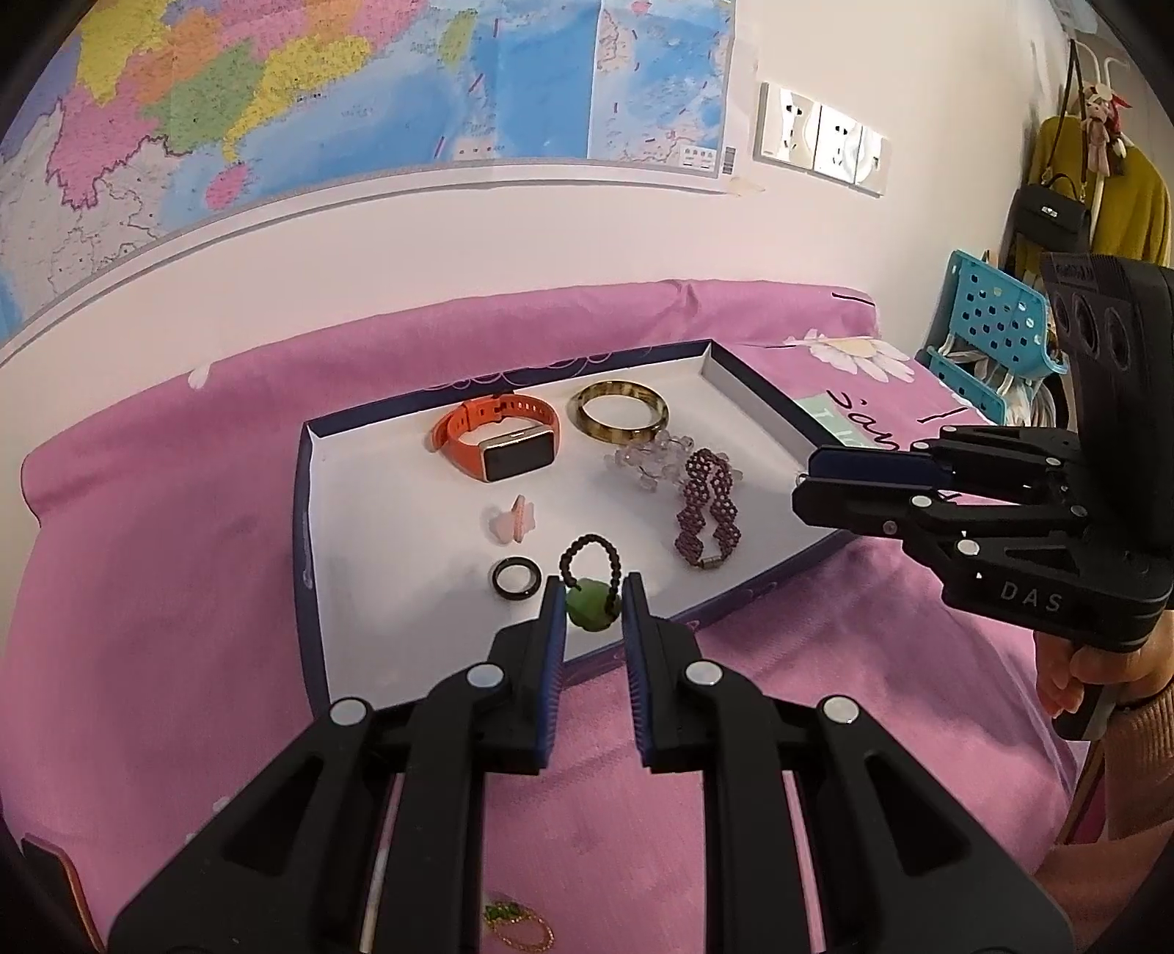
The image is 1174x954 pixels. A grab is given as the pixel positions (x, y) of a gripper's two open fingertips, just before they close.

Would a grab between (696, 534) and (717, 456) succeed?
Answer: No

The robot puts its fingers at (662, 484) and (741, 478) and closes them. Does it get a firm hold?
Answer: Yes

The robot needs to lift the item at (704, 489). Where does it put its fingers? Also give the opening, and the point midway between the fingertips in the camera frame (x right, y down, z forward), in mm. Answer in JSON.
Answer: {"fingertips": [[653, 490], [751, 481]], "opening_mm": 62, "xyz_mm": [64, 7, 248]}

